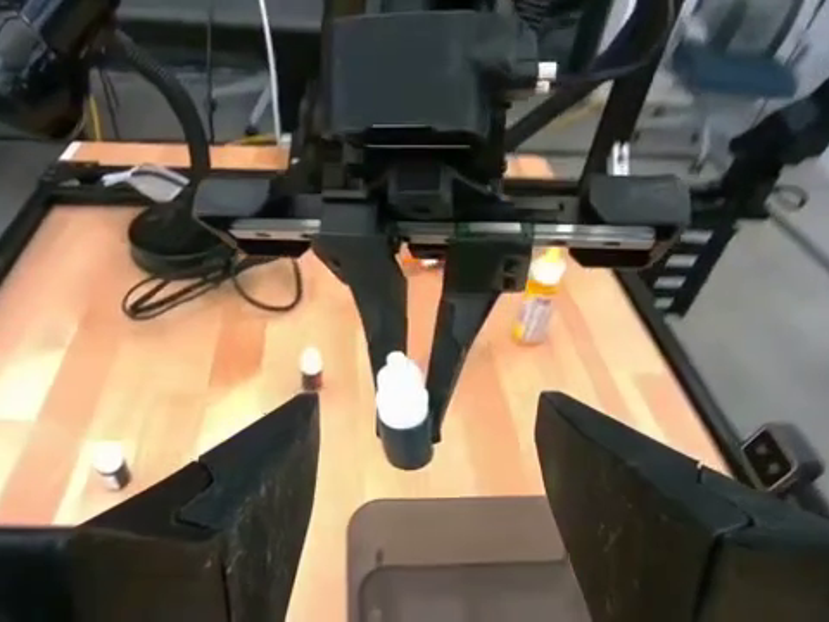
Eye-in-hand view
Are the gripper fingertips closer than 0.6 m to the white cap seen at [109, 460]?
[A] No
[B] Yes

[B] Yes

